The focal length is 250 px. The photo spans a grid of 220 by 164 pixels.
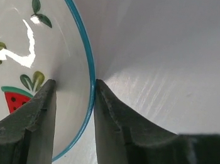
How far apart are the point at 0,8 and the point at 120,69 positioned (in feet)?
0.242

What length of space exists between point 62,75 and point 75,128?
0.044 meters

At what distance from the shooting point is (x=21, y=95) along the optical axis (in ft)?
0.505

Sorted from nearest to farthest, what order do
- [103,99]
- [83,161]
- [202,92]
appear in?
[103,99]
[202,92]
[83,161]

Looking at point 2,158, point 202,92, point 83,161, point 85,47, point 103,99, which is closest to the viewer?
point 2,158

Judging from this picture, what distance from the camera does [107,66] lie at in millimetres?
144

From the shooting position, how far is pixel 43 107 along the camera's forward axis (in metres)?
0.097

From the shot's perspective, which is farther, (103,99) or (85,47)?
(85,47)

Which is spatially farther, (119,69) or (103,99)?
(119,69)

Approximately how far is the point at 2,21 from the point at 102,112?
0.072m

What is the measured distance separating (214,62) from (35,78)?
100 millimetres

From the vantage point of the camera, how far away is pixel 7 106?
0.162 metres

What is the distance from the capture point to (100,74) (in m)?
0.147

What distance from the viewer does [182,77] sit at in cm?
14.5

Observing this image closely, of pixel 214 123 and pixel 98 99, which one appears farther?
pixel 214 123

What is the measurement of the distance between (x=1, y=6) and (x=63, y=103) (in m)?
0.068

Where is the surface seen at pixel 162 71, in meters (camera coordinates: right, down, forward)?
(0.029, -0.006, 0.144)

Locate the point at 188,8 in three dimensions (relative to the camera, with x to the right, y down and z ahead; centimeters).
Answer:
(3.7, -3.5, 11.9)

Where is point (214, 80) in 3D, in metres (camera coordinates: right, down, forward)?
(0.057, -0.001, 0.144)

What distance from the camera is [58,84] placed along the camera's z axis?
14.3 cm

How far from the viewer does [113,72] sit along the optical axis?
0.479 ft

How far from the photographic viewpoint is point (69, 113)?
0.157 m
